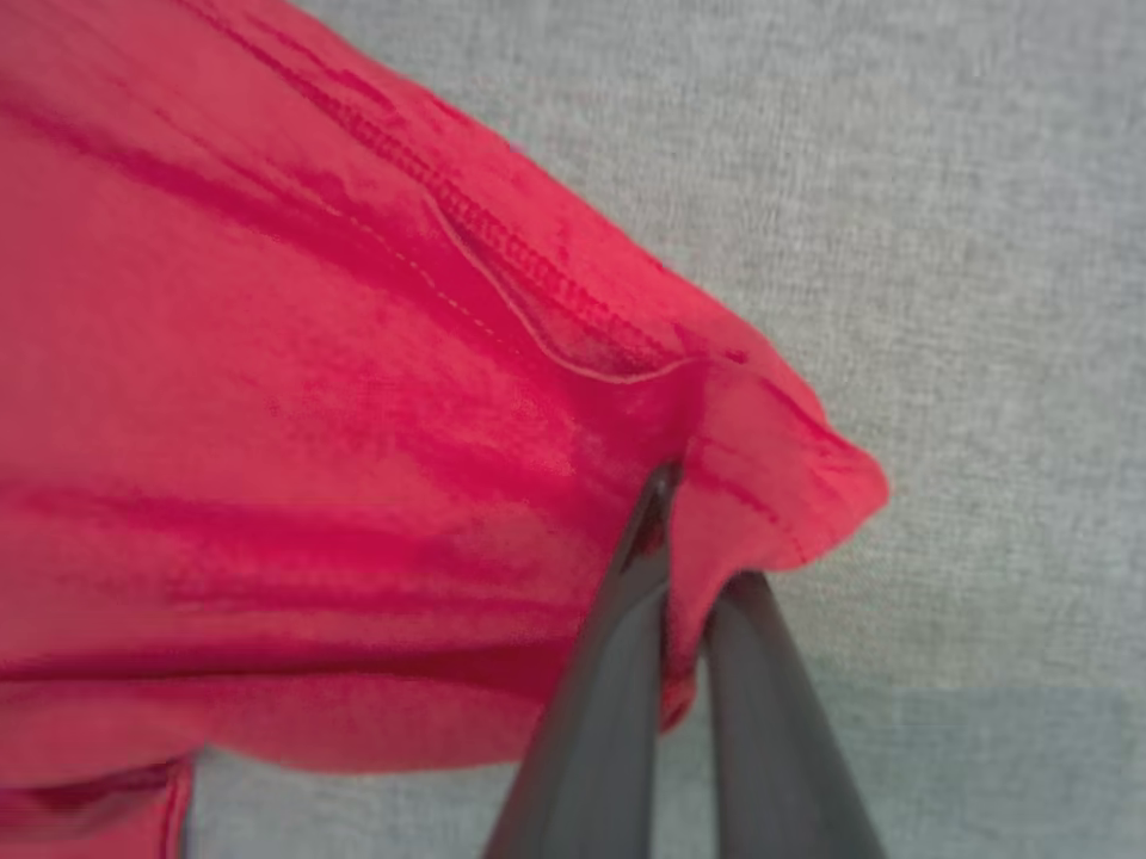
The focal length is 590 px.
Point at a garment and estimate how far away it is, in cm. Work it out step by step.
Position in the image: (309, 374)
Endpoints: (392, 74), (392, 768)
Apparent size = 768 - 74 = 694 px
Real size ~ 12.6 cm
Distance from the camera = focal length * real size / apparent size = 590 * 12.6 / 694 = 10.7 cm
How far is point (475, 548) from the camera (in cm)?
10.7
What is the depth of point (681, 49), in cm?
10.2
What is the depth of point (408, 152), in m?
0.10
